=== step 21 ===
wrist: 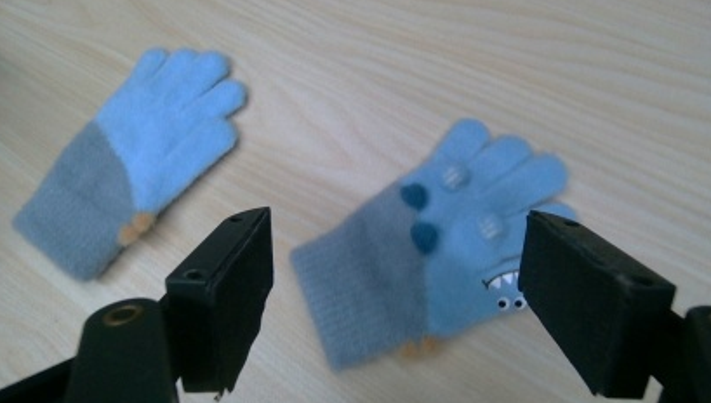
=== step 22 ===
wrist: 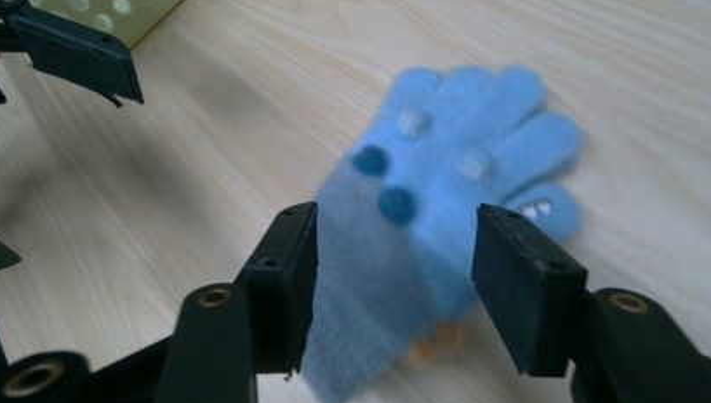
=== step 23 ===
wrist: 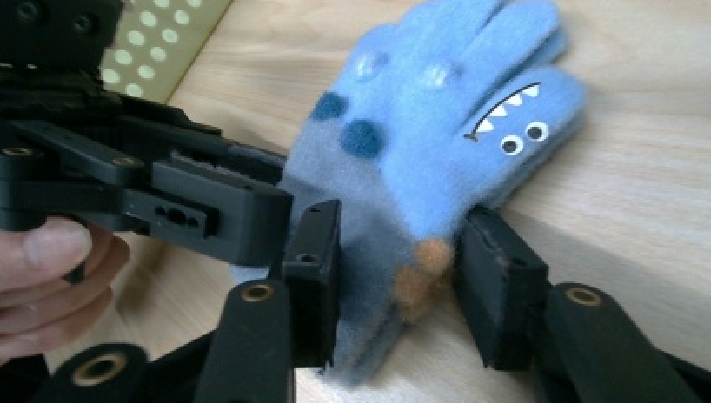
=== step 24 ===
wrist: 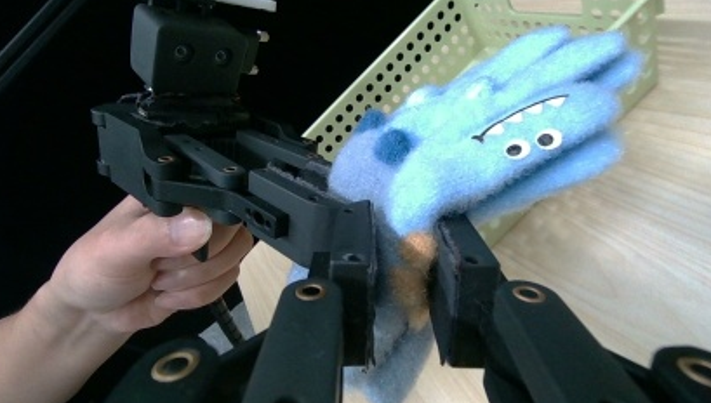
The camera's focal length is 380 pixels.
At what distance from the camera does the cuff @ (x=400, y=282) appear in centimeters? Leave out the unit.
9.0
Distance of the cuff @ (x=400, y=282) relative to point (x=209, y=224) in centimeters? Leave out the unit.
9.9
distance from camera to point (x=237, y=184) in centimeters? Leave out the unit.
13.3
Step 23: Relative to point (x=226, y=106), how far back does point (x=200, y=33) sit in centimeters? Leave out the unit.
4.7
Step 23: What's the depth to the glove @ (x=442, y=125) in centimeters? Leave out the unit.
11.2
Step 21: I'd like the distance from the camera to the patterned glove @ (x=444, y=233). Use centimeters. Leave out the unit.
16.5
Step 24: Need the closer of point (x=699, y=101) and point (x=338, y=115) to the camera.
point (x=699, y=101)
